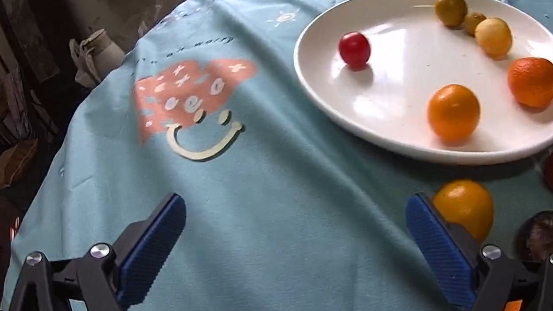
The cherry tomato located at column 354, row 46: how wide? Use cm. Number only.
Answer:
2.8
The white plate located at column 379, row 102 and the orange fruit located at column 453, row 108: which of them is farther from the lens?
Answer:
white plate
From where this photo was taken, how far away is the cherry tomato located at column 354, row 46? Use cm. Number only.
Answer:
22.1
